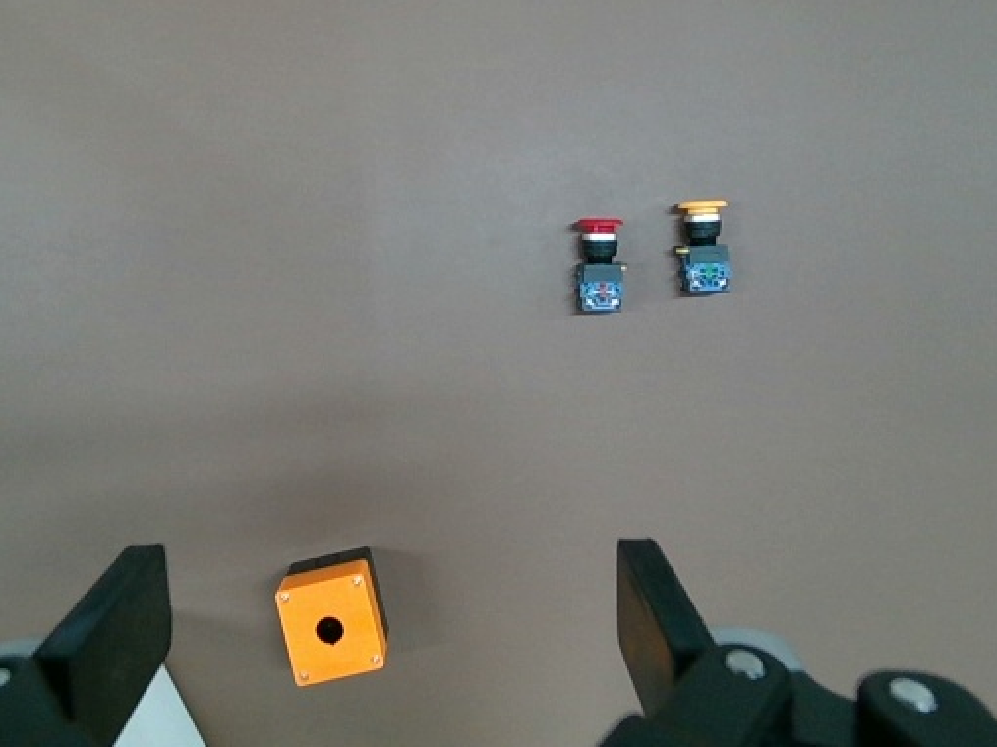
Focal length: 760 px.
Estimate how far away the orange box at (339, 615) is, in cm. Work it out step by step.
Physical size ≈ 7.9 cm
Opposite edges: (282, 628), (379, 606)
Apparent size = √((379 − 282)² + (628 − 606)²) = 99 px
Depth = focal length × physical size ÷ apparent size = 760 × 7.9 ÷ 99 = 60.6 cm
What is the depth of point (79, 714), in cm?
11.3
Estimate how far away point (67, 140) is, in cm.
65.2
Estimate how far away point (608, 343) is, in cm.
65.4
